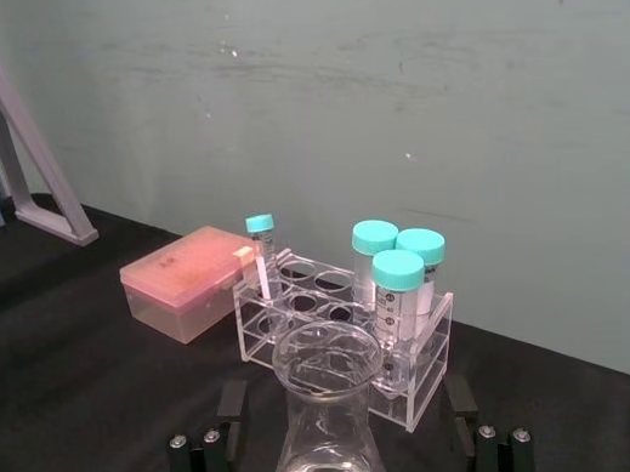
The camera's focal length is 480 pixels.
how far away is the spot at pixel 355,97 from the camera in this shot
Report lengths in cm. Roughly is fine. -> Approx. 73 cm.
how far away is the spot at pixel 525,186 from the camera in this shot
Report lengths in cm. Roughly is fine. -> Approx. 65 cm.
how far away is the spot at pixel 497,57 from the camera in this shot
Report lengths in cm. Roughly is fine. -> Approx. 60 cm.
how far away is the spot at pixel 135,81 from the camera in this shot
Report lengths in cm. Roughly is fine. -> Approx. 99 cm.
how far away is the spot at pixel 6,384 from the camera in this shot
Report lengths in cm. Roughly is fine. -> Approx. 40 cm.
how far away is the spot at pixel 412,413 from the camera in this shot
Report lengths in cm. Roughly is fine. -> Approx. 34 cm.
